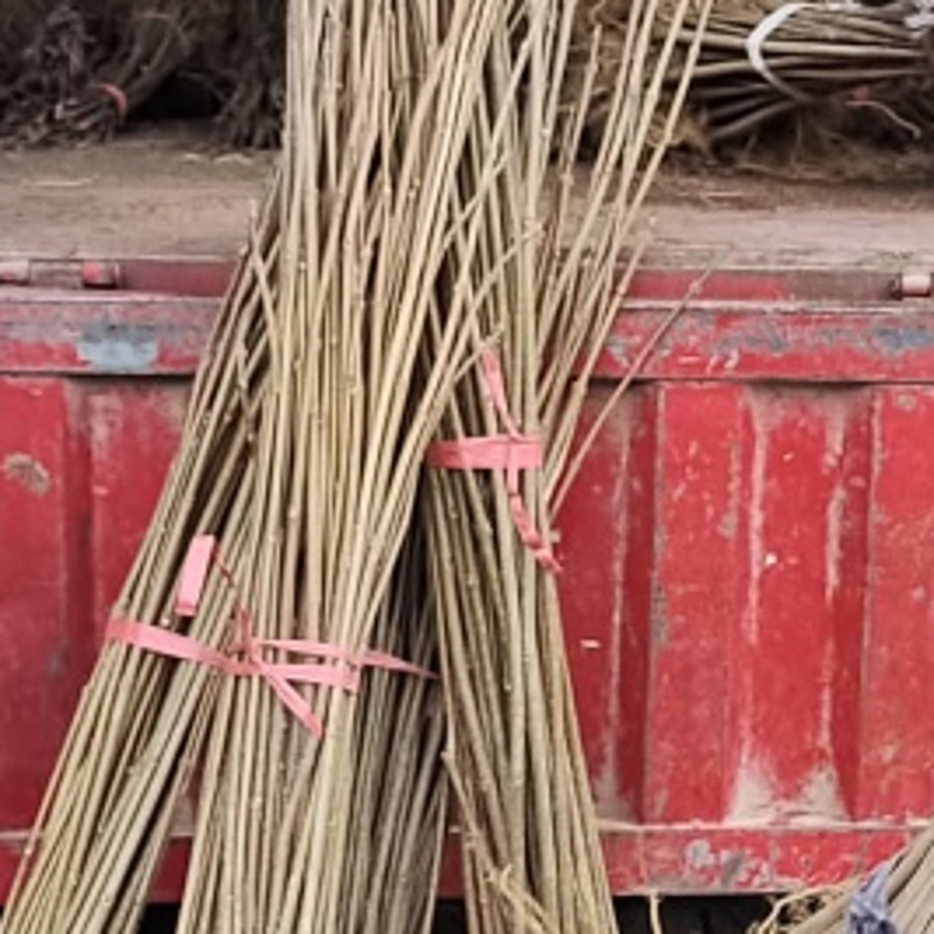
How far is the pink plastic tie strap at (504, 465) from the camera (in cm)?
194.0
